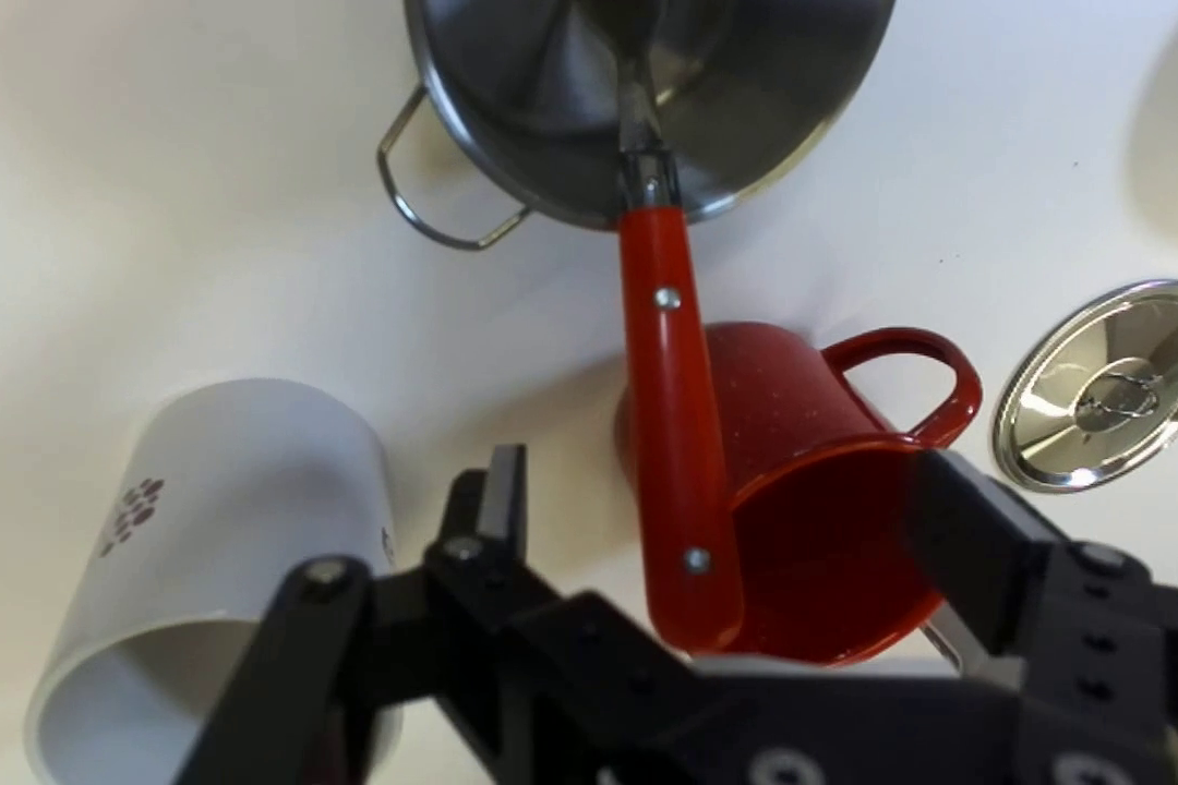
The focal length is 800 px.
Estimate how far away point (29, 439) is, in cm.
24.1
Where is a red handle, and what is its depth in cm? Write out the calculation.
Pixel: (683, 486)
Opposite edges: (633, 435), (718, 424)
Span in the image = √((718 − 633)² + (435 − 424)²) = 86 px
Actual span ≈ 1.5 cm
Distance from the camera = focal length × actual span ÷ span in the image = 800 × 1.5 ÷ 86 = 14.0 cm
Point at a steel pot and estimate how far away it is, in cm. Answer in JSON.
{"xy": [533, 94], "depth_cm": 21.6}
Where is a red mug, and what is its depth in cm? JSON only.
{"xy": [839, 592], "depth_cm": 25.6}
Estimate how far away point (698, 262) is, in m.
0.253
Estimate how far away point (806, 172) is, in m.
0.246
